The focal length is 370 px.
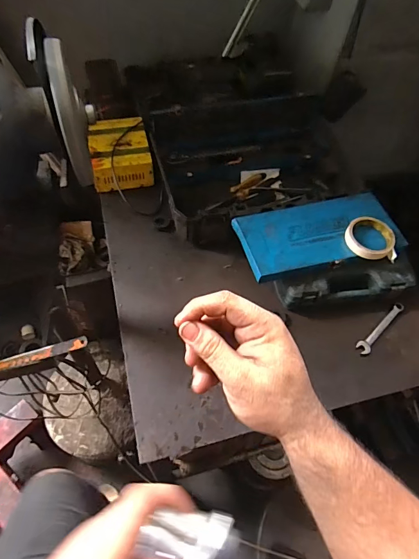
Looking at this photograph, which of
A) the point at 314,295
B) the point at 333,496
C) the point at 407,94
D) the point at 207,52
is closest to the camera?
the point at 333,496

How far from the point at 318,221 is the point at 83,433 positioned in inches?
37.65

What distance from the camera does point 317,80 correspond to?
984mm

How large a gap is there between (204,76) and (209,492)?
51.90 inches

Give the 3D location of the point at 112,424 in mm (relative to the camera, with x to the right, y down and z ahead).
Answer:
(-303, 451, 1160)

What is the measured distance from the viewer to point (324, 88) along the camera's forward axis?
978 millimetres

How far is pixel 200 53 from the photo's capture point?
1.220 meters

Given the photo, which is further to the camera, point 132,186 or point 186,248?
point 132,186

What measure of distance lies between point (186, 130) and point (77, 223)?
0.580 m

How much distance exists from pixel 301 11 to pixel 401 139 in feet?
1.694

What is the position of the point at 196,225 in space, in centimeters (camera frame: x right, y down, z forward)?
(-2.7, -11.5, 79.8)

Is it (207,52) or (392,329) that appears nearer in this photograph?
(392,329)

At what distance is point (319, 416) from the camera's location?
0.909 ft

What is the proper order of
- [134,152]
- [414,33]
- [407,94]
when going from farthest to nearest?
[407,94]
[414,33]
[134,152]

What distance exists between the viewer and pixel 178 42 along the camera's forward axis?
1189 mm

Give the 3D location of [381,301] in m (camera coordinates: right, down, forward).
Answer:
(0.348, 0.044, 0.755)

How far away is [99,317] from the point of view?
1.245 meters

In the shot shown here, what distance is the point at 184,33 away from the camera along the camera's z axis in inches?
46.49

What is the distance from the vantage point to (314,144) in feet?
3.083

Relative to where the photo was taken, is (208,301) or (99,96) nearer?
(208,301)

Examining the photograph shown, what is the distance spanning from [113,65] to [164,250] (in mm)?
573

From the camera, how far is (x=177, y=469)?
3.478 feet

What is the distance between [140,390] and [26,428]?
80.4cm
